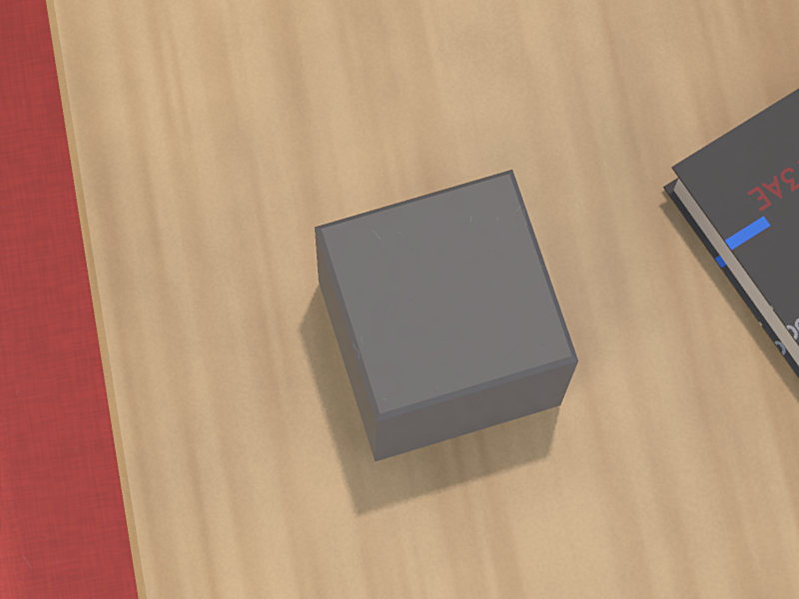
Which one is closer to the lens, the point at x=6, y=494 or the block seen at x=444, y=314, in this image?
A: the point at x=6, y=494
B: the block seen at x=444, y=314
B: the block seen at x=444, y=314
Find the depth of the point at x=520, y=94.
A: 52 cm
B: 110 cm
A: 52 cm
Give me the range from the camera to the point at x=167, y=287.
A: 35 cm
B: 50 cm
B: 50 cm
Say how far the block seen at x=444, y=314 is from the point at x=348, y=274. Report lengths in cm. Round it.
2 cm.
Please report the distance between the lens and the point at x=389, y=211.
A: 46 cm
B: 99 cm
A: 46 cm
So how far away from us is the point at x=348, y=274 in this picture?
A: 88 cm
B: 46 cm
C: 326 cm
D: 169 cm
B: 46 cm
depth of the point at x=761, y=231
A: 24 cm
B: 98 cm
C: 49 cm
C: 49 cm
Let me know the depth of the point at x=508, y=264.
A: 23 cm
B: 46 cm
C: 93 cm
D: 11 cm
B: 46 cm
